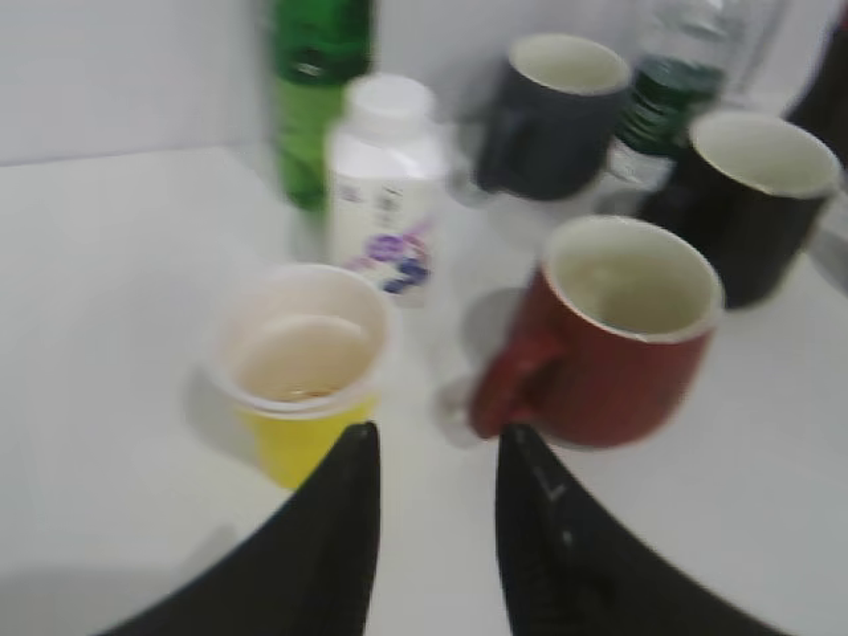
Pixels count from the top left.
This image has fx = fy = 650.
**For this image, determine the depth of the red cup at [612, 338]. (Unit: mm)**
261 mm

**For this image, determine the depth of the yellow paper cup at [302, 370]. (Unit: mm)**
285 mm

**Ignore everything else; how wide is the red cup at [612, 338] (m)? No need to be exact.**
0.08 m

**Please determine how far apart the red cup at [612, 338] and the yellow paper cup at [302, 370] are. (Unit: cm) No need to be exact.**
13 cm

